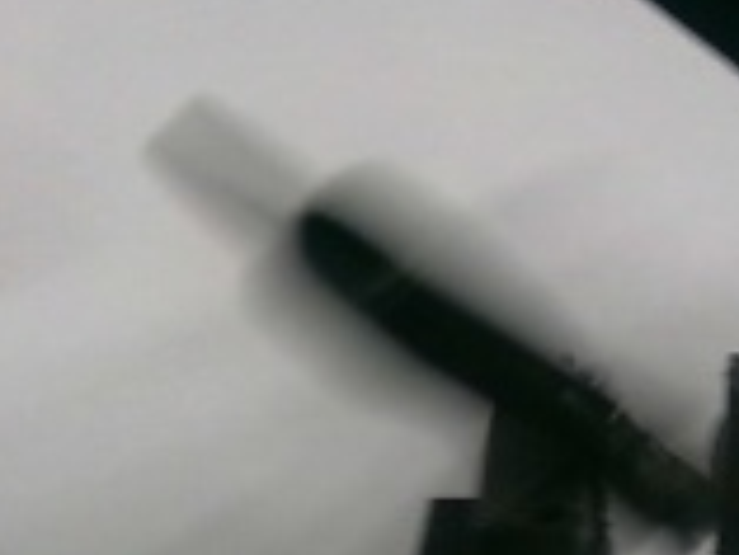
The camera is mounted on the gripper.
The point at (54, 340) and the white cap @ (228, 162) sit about 0.08 m from each other.
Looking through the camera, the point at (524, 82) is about 0.40 m away.
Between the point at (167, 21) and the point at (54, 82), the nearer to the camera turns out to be the point at (54, 82).
